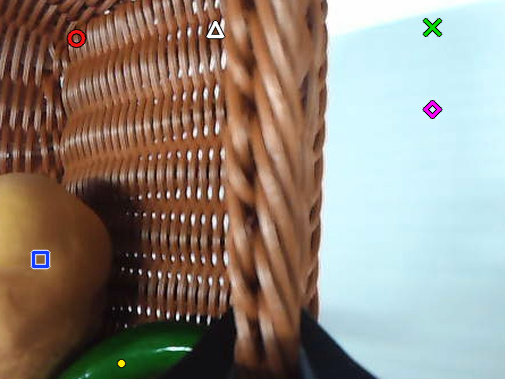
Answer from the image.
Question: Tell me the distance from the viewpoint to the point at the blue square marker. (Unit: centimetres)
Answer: 17.1

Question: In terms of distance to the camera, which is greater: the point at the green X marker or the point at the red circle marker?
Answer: point at the green X marker

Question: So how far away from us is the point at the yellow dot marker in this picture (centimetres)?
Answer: 15.8

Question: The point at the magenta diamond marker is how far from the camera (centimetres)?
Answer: 32.7

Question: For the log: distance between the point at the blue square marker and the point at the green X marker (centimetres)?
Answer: 29.6

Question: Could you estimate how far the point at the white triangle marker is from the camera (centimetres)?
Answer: 18.8

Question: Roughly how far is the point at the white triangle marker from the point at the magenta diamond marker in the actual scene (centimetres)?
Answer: 18.9

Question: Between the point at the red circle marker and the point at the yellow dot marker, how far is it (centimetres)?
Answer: 15.1

